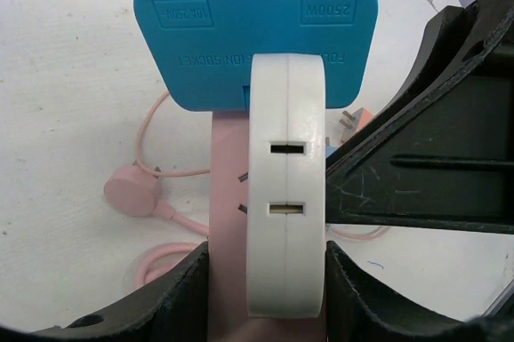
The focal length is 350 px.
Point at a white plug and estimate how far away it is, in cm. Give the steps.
Pixel: (285, 195)
Edges: (284, 318), (288, 54)
Size in pixels = sqrt((288 - 284)^2 + (318 - 54)^2) = 264 px
Real size: about 7.7 cm
Distance from the camera = focal length * real size / size in pixels = 350 * 7.7 / 264 = 10.2 cm
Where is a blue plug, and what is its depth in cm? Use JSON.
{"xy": [253, 35], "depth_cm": 9.9}
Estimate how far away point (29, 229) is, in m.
0.226
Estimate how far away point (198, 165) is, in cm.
29.6
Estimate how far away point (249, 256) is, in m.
0.097
